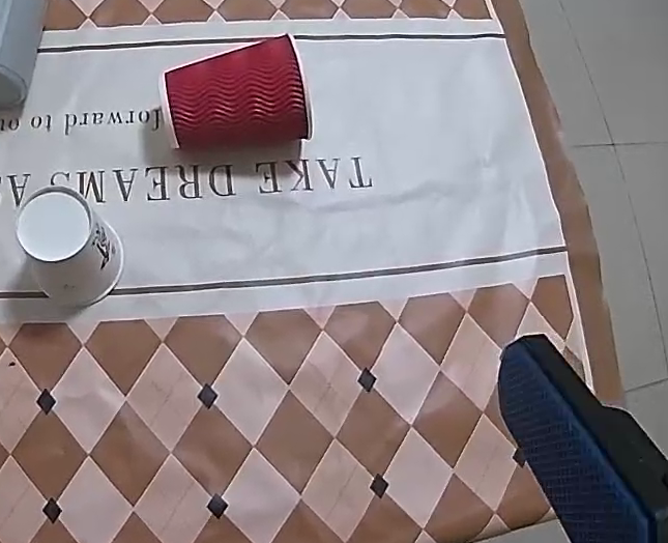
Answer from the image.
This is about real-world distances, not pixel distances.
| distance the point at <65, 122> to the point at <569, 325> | 0.489m |
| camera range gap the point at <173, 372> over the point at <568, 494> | 0.381m |
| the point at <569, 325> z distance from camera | 0.558m |
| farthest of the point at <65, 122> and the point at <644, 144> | the point at <644, 144> |
